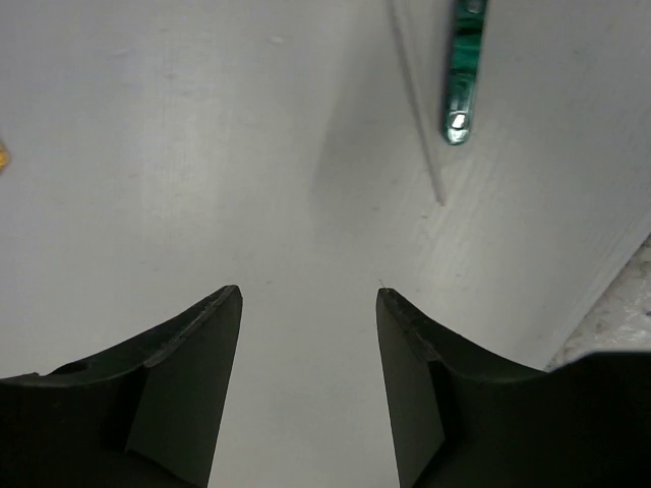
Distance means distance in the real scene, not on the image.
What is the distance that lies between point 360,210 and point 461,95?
7.2cm

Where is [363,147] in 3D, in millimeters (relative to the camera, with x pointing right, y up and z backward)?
(20, 49, -192)

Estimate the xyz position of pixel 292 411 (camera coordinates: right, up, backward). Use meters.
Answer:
(-0.022, -0.121, -0.298)

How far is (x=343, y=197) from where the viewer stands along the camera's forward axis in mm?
206

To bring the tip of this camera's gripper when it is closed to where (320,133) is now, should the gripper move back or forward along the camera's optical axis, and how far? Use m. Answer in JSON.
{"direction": "forward", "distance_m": 0.039}

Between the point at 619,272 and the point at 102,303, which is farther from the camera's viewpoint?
the point at 102,303

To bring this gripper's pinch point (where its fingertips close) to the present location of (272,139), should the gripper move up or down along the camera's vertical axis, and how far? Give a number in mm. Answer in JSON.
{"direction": "up", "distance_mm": 70}

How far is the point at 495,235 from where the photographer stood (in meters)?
0.215

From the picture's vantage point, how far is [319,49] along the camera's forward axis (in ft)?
0.557

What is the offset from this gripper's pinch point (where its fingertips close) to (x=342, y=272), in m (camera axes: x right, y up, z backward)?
(0.018, 0.004, -0.081)

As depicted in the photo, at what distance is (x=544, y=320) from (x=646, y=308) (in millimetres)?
58

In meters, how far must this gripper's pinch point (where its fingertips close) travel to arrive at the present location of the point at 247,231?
0.081

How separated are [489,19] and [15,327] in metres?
0.325

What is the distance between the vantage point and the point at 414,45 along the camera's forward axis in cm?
16.8

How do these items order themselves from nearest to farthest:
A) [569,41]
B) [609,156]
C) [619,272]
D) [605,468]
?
[605,468] < [569,41] < [609,156] < [619,272]

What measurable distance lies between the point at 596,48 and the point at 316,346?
0.700 feet

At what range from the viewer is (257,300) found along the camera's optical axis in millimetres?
243

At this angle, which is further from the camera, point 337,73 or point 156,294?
point 156,294

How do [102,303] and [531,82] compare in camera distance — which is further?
[102,303]

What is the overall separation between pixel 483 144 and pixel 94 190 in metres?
0.199

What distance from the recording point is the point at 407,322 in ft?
0.343

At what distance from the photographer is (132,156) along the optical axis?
7.77 inches

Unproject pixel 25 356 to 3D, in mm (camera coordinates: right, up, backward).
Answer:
(-206, -74, -274)

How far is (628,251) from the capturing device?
0.218 meters

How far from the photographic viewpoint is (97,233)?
0.221 m

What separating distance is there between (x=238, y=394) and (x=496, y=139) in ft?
0.777

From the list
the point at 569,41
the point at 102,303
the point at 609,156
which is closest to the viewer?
the point at 569,41
